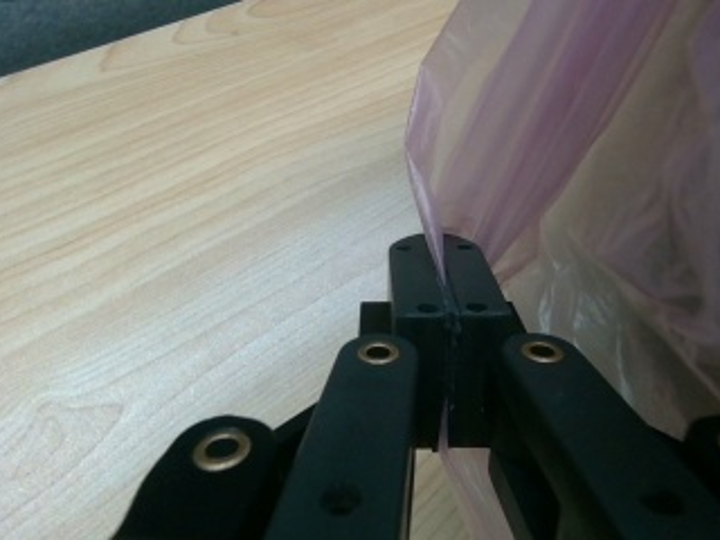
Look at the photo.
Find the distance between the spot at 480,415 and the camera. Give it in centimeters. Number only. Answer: 8.5
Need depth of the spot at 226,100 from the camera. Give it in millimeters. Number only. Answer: 259
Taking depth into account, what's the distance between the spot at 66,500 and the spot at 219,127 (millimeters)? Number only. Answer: 172
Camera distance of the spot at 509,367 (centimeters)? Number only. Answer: 7.1
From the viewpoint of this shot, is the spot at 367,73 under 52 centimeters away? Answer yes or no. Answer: yes
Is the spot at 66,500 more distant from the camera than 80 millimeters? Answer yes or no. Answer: yes
